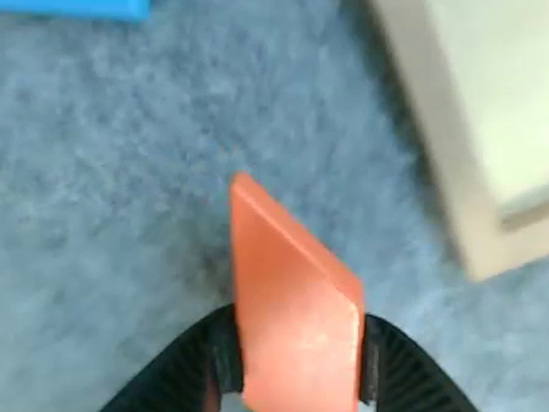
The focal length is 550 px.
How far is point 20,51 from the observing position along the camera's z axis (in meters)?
0.132

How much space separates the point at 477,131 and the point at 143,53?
0.079 m

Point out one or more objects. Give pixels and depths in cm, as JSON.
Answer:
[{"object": "tray", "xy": [435, 114], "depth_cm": 12.1}]

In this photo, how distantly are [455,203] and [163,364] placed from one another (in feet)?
0.244

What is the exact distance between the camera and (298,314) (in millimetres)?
114

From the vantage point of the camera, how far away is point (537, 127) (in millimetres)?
127

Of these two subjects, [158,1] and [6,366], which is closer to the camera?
[158,1]

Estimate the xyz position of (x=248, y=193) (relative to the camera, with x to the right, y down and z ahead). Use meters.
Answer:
(-0.005, -0.002, 0.106)

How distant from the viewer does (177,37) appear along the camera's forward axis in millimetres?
128

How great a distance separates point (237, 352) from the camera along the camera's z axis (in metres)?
0.123

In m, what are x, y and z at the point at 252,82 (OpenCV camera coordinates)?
(-0.005, -0.029, 0.130)

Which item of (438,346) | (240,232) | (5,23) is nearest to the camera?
(240,232)

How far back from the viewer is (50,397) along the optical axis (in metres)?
0.163

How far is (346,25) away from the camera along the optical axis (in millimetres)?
124

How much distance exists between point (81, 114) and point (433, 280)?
0.097 metres

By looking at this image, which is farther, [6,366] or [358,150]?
[6,366]

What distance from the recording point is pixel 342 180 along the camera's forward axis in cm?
13.6

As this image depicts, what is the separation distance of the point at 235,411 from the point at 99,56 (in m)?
0.103
